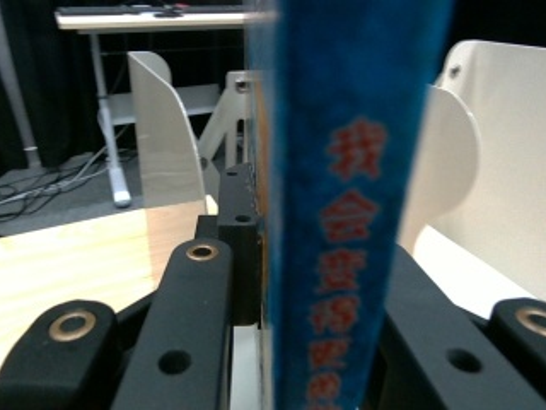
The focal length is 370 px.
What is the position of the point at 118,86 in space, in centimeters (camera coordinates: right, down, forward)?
(-76.1, -58.4, 176.3)

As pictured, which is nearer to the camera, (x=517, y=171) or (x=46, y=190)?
(x=517, y=171)

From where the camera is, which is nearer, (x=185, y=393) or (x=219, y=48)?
(x=185, y=393)

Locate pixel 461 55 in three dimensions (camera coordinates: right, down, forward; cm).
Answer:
(14.6, -11.7, 30.0)

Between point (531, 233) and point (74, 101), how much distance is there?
201.2cm

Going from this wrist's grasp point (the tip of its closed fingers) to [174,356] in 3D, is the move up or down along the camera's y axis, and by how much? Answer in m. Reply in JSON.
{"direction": "down", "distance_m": 0.026}

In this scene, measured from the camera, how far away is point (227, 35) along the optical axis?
187.9 cm

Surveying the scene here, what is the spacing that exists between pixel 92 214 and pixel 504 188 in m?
1.549

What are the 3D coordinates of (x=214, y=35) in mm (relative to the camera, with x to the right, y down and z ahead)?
(-301, -861, 1854)

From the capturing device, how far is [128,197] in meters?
1.610

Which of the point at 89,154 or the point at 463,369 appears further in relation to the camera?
the point at 89,154

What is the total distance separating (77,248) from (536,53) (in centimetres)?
38.6

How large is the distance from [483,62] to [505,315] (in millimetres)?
291

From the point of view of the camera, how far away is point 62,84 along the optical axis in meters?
1.705

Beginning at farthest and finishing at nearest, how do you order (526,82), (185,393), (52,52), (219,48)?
1. (219,48)
2. (52,52)
3. (526,82)
4. (185,393)

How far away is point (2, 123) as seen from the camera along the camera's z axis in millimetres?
1654

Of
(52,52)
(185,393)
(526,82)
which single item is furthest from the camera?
(52,52)

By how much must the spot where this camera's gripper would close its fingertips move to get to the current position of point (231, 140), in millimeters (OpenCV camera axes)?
(-26, -41, 154)

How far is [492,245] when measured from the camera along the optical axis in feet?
1.042

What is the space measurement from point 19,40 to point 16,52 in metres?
0.055

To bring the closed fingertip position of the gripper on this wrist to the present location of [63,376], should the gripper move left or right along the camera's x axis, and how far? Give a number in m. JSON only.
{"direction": "left", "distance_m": 0.025}

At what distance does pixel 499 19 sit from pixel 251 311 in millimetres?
1283

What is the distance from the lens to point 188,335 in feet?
0.180

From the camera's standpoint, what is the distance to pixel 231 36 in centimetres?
188.7

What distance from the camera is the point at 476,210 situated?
1.063ft

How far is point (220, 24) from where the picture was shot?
1.441m

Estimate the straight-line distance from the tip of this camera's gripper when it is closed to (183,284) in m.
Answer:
0.047
